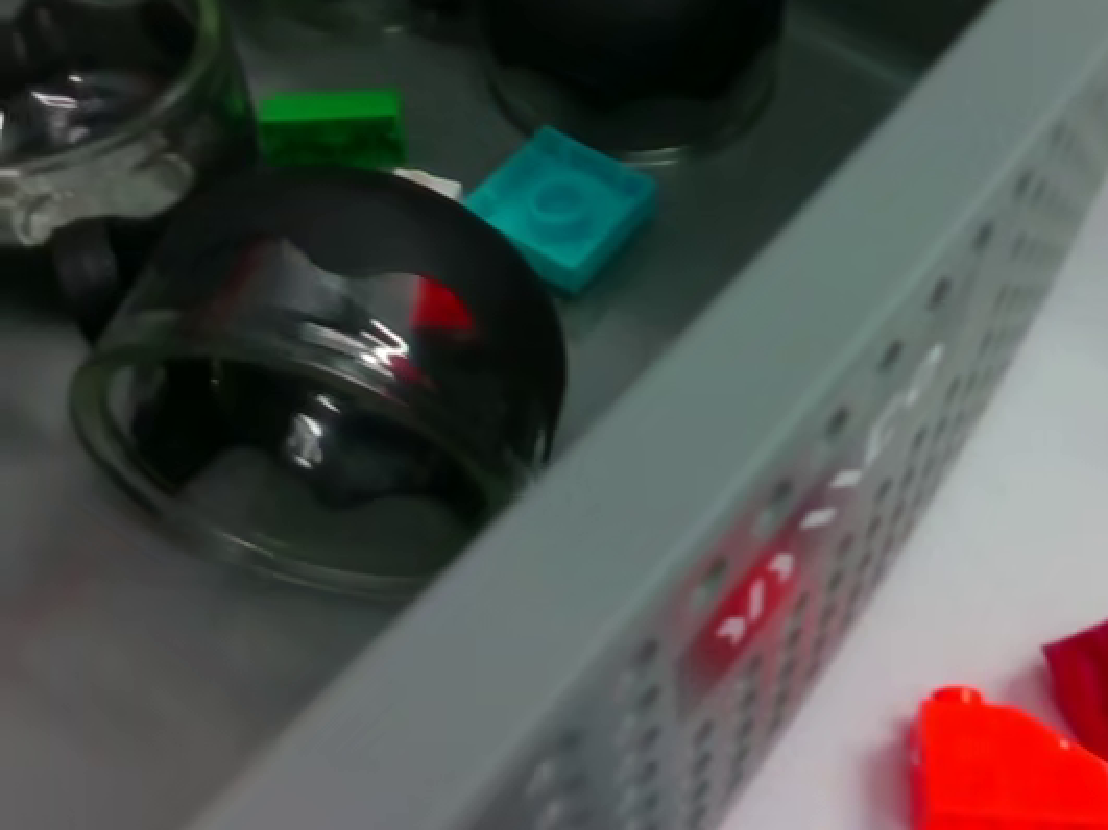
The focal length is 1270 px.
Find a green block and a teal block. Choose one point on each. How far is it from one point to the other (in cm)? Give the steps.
Green block: at (328, 124), depth ≈ 29.4 cm
Teal block: at (560, 207), depth ≈ 28.3 cm
Offset across the image ≈ 5.8 cm
Depth offset = 29.4 − 28.3 = 1.1 cm
Distance = √(offset across the image² + depth offset²) = √(5.8² + 1.1²) = 5.9 cm
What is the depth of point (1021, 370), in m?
0.273
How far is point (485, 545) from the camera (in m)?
0.074
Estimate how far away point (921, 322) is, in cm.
13.1
